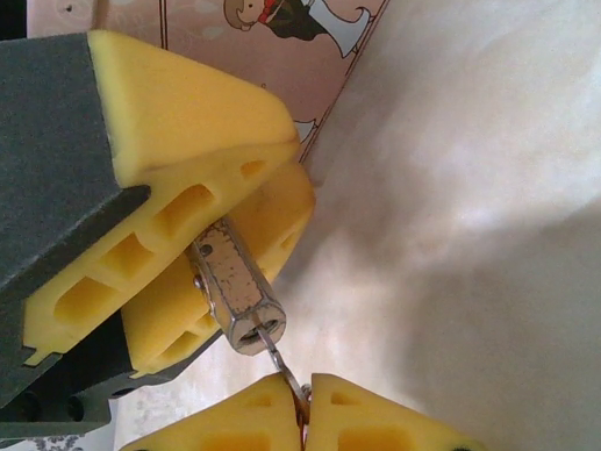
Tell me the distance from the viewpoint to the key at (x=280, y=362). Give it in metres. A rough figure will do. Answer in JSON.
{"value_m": 0.09}
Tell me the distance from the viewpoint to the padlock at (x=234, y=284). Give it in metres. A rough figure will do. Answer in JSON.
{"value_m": 0.09}
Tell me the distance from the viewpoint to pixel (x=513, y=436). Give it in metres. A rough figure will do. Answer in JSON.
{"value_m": 0.07}
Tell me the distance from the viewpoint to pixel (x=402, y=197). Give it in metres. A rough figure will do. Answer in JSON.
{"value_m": 0.11}
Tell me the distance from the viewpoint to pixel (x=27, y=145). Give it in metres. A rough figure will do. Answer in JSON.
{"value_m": 0.07}
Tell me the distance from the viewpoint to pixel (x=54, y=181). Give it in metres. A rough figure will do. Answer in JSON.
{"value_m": 0.07}
